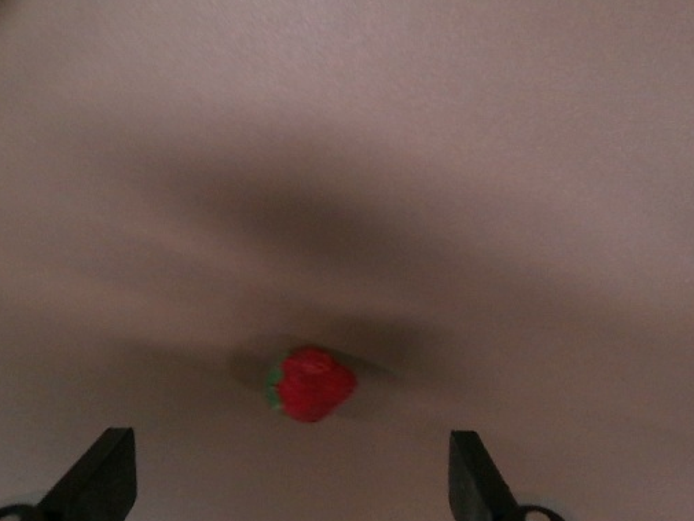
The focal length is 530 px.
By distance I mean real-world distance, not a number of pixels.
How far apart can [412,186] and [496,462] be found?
0.486 ft

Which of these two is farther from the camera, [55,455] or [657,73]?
[55,455]

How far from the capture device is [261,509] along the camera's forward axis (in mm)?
265

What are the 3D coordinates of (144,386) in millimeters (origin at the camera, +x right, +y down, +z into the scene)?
(-91, 57, 238)

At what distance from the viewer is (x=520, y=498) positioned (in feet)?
0.91

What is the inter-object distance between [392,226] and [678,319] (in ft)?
0.48

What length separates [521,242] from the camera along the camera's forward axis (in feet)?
0.77

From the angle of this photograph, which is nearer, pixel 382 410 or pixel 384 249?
pixel 384 249

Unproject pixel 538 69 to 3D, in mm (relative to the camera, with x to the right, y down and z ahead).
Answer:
(76, -77, 212)

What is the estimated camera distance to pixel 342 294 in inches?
9.23

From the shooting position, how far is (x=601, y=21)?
20.9 centimetres

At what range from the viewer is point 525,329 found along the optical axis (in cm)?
25.0

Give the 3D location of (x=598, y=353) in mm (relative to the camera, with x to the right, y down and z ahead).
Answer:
(119, 44, 258)

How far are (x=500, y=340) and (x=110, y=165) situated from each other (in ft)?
0.61

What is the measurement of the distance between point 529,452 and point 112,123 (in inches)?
9.68

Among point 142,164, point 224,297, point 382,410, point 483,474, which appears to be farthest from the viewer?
point 382,410

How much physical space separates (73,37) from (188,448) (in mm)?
183

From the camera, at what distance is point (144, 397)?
24.0 centimetres

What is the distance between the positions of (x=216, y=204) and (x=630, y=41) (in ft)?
0.59

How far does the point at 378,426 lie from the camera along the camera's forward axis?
25.8cm

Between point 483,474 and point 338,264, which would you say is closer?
point 483,474

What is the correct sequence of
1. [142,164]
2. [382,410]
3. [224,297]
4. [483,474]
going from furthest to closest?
[382,410], [224,297], [142,164], [483,474]

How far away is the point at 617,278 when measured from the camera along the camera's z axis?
0.25 meters
